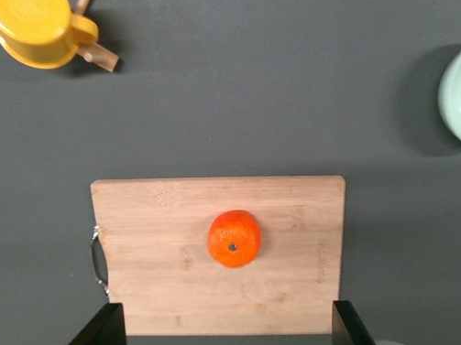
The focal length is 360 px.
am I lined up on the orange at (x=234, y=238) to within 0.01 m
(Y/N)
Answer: N.
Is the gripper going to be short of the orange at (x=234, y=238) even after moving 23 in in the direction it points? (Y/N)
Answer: N.
